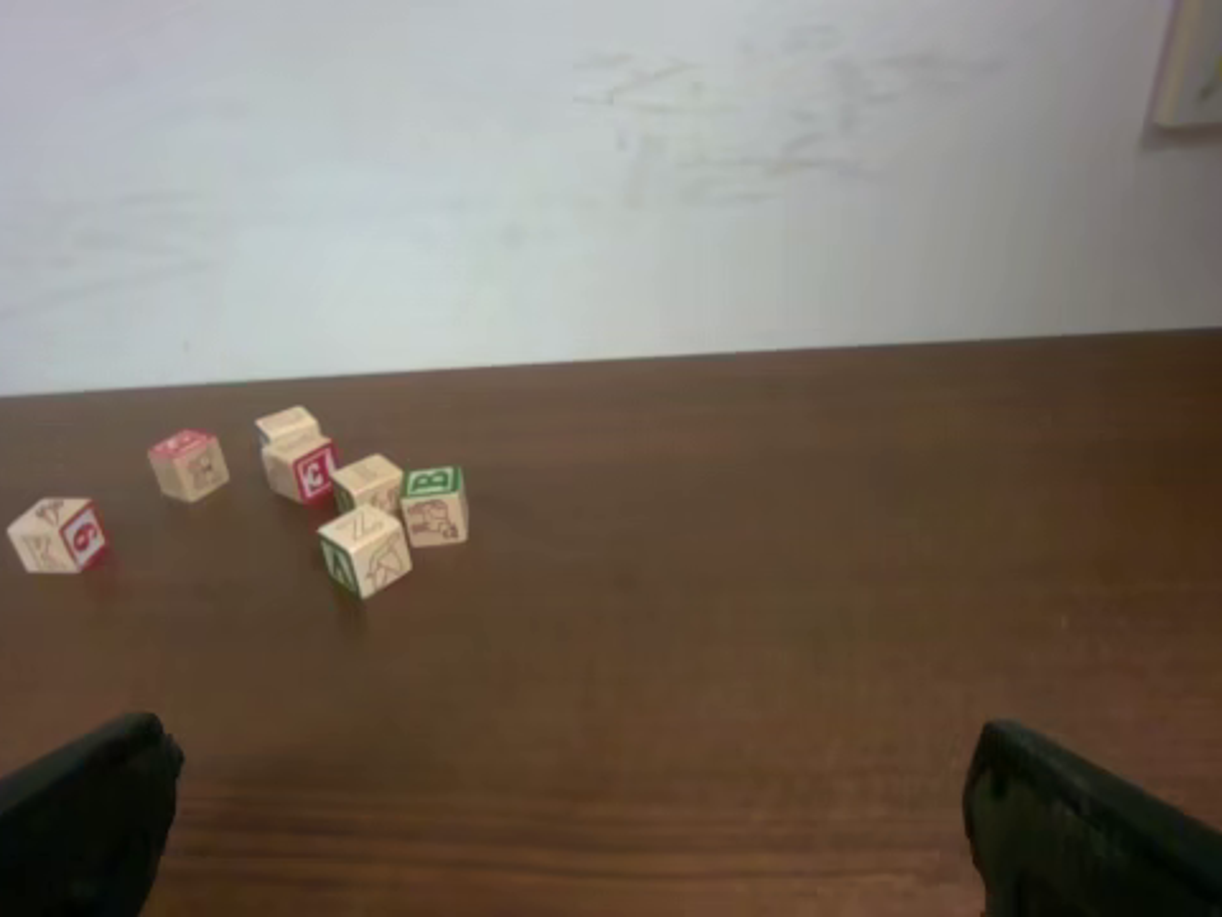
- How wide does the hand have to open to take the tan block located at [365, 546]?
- 4.1 cm wide.
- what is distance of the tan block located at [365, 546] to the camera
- Close to 39.1 cm.
